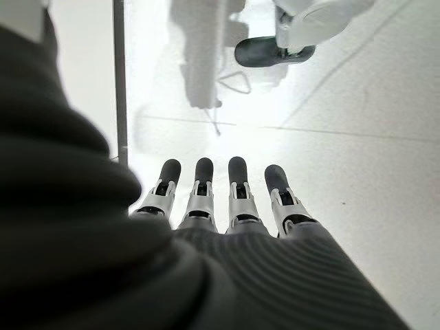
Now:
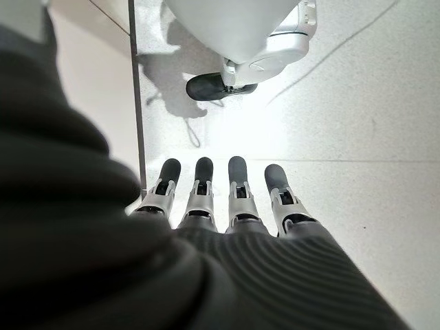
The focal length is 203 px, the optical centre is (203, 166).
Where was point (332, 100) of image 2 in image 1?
[325, 64]
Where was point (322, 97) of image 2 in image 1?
[315, 61]
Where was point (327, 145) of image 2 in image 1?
[315, 114]
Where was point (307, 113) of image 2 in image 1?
[297, 78]
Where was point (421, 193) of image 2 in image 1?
[409, 173]
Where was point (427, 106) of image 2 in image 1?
[426, 79]
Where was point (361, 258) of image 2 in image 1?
[336, 234]
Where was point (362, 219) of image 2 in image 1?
[342, 195]
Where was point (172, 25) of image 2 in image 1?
out of view
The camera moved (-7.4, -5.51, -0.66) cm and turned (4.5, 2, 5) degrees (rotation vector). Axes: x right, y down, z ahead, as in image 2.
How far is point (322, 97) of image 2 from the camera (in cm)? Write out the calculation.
Match in image 1: (315, 61)
Lens distortion: small
Without the rotation = (315, 61) rotated by (-4.5, -2, -5) degrees = (294, 74)
Parallax in x = 294 − 322 = -28 px
Pixels from centre = 294 − 203 = 91 px
Depth = (focal length × move right − pixels from centre × move ahead) / parallax = (203 × (-7.4) − 91 × (-0.66)) / (-28) = (-1502.2 − (-60.06)) / (-28) = -1442.14 / (-28) = 51.5 cm
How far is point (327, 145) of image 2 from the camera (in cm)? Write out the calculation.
Match in image 1: (315, 114)
Lens distortion: small
Without the rotation = (315, 114) rotated by (-4.5, -2, -5) degrees = (300, 123)
Parallax in x = 300 − 327 = -27 px
Pixels from centre = 300 − 203 = 97 px
Depth = (focal length × move right − pixels from centre × move ahead) / parallax = (203 × (-7.4) − 97 × (-0.66)) / (-27) = (-1502.2 − (-64.02)) / (-27) = -1438.18 / (-27) = 53.3 cm
